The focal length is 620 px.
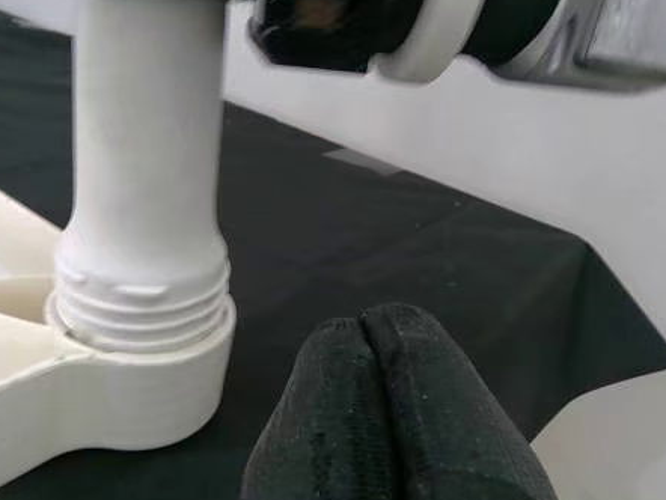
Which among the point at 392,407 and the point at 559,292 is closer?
the point at 392,407

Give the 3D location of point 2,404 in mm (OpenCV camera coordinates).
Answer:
(-96, 45, 174)

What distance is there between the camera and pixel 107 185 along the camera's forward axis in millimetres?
182

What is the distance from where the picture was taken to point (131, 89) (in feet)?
0.55

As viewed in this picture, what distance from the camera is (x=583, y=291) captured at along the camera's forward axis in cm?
43.4

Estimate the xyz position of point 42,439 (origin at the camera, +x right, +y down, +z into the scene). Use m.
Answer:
(-0.092, 0.060, 0.190)

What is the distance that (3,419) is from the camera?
0.579 ft

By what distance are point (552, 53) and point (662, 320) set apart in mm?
381

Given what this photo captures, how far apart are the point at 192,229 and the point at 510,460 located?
0.15 meters

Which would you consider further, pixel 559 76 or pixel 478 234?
pixel 478 234

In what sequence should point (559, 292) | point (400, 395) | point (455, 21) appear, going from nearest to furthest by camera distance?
1. point (400, 395)
2. point (455, 21)
3. point (559, 292)

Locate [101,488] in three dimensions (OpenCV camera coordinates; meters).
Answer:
(-0.072, 0.075, 0.188)

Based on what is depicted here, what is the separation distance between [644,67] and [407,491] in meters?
0.15

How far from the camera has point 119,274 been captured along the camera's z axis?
0.19 meters

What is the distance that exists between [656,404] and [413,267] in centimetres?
27.1

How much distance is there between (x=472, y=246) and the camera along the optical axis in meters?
0.42

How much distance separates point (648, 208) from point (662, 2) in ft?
1.12

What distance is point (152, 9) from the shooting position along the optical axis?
15.4cm

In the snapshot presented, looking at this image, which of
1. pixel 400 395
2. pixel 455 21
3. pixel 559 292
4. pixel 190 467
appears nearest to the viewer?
pixel 400 395

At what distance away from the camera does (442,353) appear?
7.7 centimetres

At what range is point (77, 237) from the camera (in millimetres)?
194
